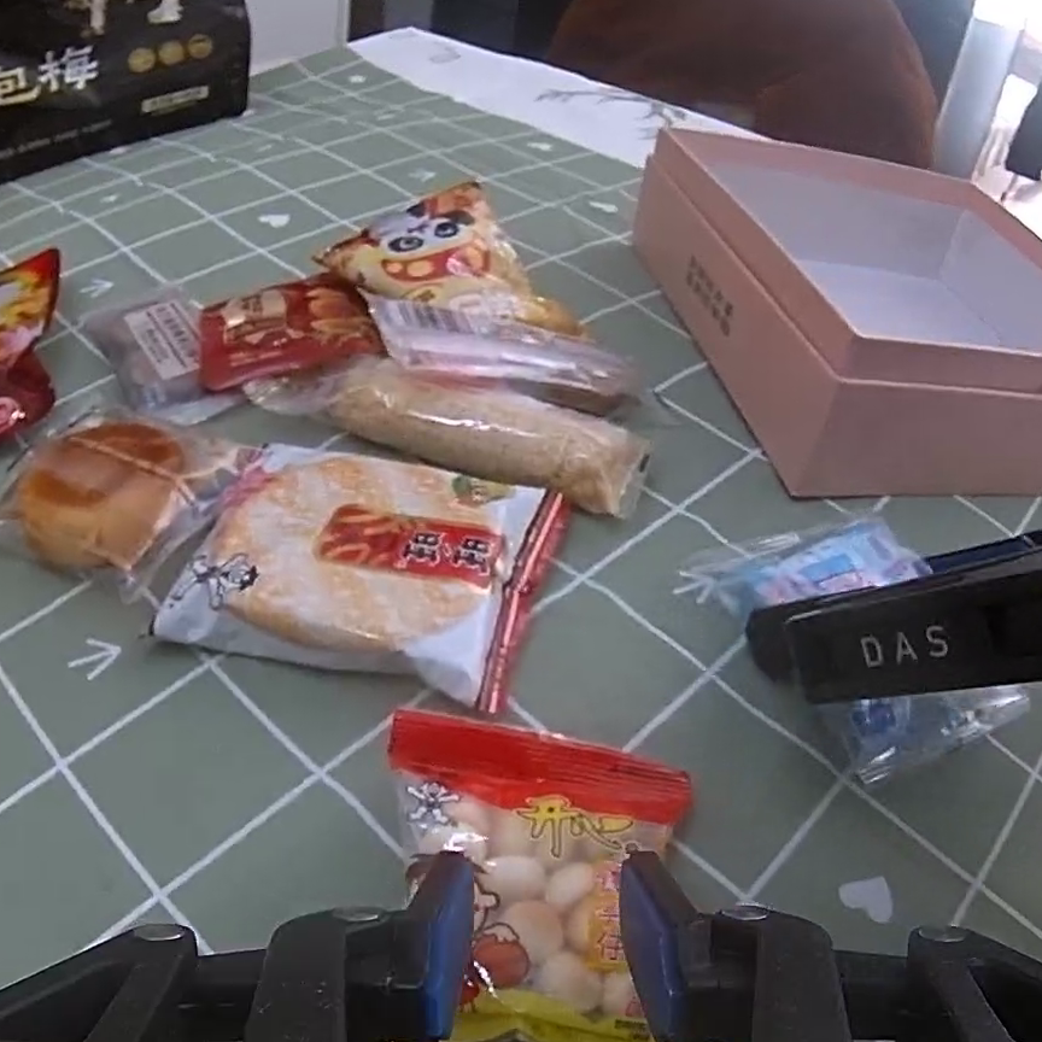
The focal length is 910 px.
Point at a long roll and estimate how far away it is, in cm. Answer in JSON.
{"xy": [481, 433], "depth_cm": 28.2}
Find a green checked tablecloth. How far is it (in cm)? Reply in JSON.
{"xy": [180, 776], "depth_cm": 21.4}
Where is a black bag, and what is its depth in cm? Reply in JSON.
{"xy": [70, 40], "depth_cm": 40.0}
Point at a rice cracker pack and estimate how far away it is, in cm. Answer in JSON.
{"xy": [347, 571], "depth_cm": 23.7}
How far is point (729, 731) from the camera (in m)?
0.244
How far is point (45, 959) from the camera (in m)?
0.178
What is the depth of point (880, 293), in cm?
43.3
